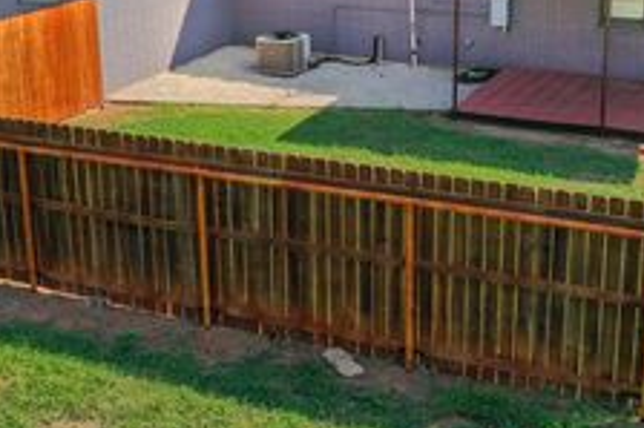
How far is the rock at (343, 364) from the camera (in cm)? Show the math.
Endpoints: (328, 347), (358, 377)
Actual size: about 33.4 cm
Size in the image = sqrt((358 - 328)^2 + (377 - 347)^2) = 42 px
Focal length: about 1080 px
Distance from the camera = focal length * actual size / size in the image = 1080 * 33.4 / 42 = 858.9 cm
